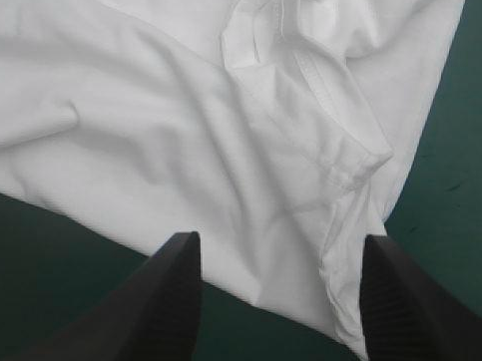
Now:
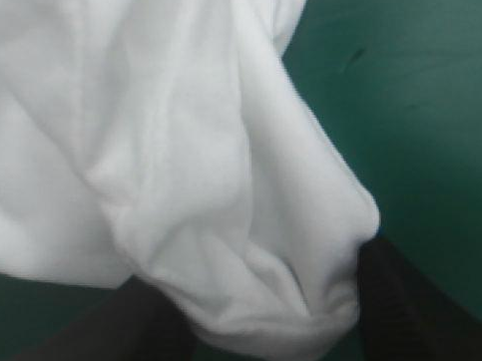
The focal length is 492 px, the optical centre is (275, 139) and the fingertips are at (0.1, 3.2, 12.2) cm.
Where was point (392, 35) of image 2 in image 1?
[427, 224]
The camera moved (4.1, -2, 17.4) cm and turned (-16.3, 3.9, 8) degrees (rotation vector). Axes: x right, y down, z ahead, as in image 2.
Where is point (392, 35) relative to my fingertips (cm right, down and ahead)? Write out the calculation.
Same point in image 1: (427, 224)
Lens distortion: small
With the camera's turn undone = (427, 224) rotated by (16.3, -3.9, -8) degrees = (391, 64)
Parallax in y = 64 - 35 = 29 px
Pixels from centre = 64 - 139 = -75 px
Depth = (focal length * move down - pixels from centre * move ahead) / parallax = (492 * (-2) - (-75) * 17.4) / 29 = (-984 - (-1305)) / 29 = 321 / 29 = 11.1 cm
Right of the camera = (x - centre x) * depth / focal length = (392 - 275) * 11.1 / 492 = 2.6 cm
Down from the camera = (y - centre y) * depth / focal length = (35 - 139) * 11.1 / 492 = -2.3 cm
Offset = (right, down, depth) - fingertips = (2.6, -2.3, 11.1) - (0.1, 3.2, 12.2) = (2.5, -5.5, -1.1) cm
If I closed now, would that point be between the fingertips? no
